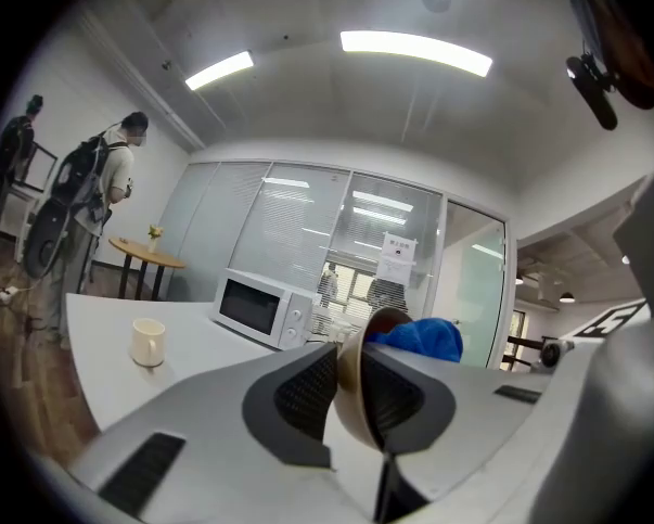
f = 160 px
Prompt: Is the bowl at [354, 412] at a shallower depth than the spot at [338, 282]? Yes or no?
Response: yes

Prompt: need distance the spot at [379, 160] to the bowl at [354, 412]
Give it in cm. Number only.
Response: 214.5

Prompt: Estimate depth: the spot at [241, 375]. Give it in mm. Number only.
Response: 59

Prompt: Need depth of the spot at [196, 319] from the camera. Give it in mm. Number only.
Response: 597

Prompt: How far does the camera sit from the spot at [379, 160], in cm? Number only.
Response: 168.1

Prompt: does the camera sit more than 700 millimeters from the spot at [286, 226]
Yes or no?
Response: yes

